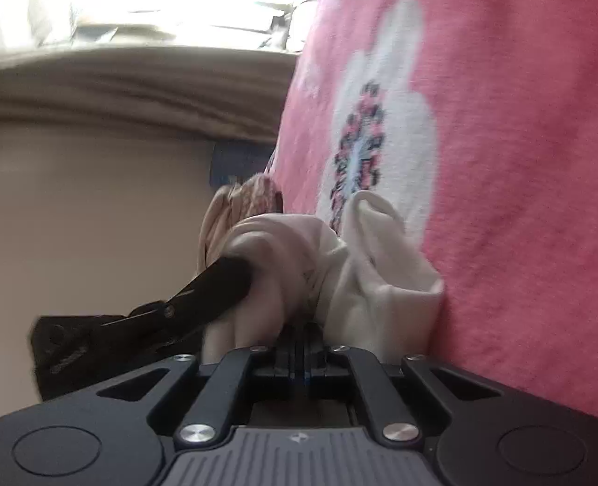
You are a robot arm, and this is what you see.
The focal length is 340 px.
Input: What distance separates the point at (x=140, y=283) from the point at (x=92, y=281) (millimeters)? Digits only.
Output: 241
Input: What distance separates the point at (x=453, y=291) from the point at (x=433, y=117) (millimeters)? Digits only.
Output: 81
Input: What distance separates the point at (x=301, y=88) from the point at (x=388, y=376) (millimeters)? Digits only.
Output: 536
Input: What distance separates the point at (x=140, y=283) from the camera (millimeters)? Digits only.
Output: 1489
